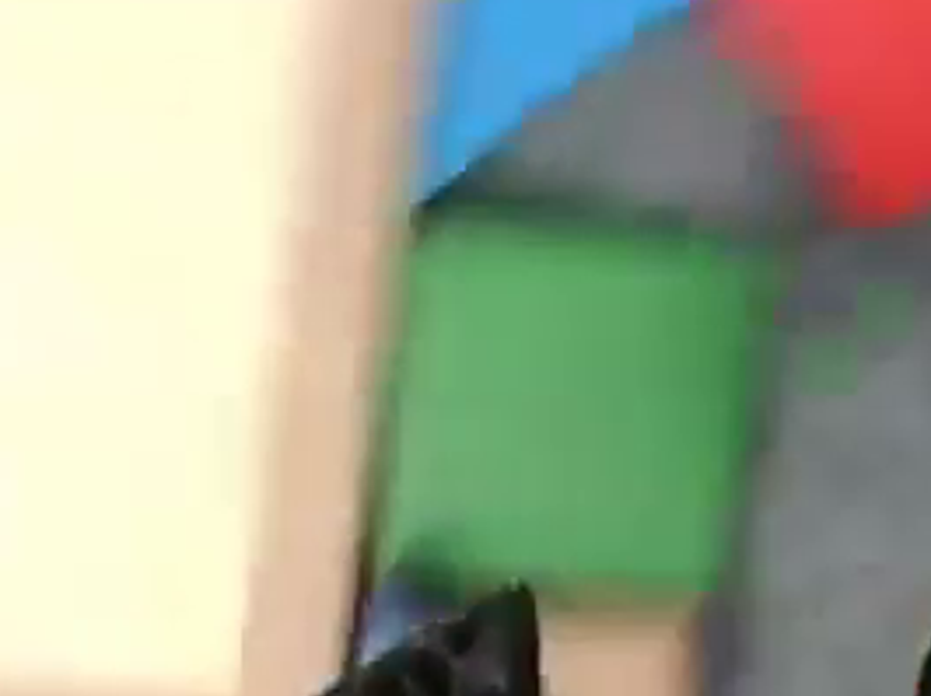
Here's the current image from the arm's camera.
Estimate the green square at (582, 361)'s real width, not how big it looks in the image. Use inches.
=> 1.5in
